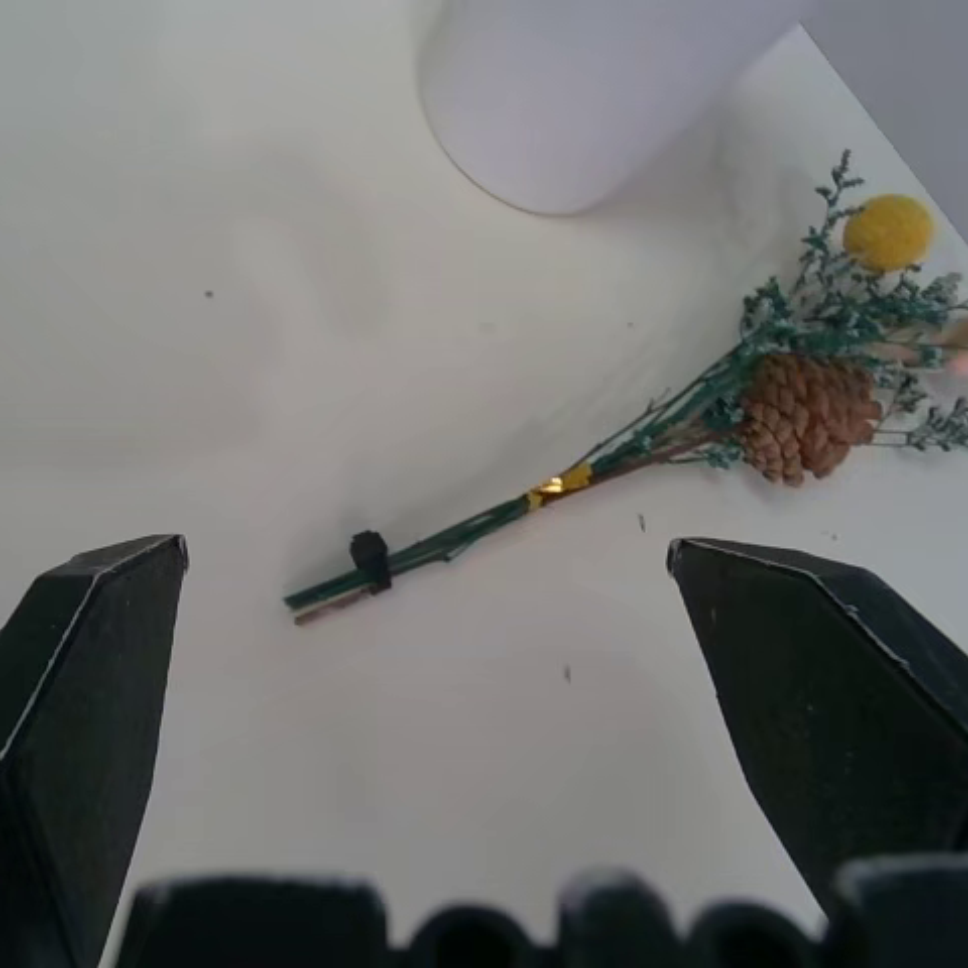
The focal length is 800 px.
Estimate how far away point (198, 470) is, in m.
0.204
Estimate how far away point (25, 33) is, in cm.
21.4
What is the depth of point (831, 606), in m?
0.072
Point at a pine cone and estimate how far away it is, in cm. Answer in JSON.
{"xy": [809, 408], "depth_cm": 27.2}
